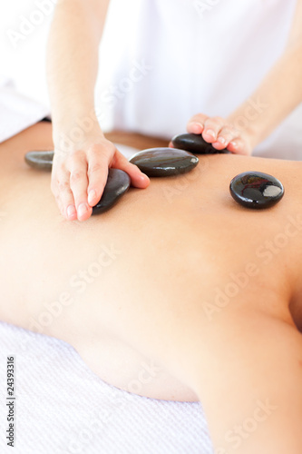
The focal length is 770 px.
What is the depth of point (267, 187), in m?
0.886
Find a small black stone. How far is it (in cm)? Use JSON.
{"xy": [164, 162], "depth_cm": 95.5}
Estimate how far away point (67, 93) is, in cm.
104.4
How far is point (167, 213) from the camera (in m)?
0.881
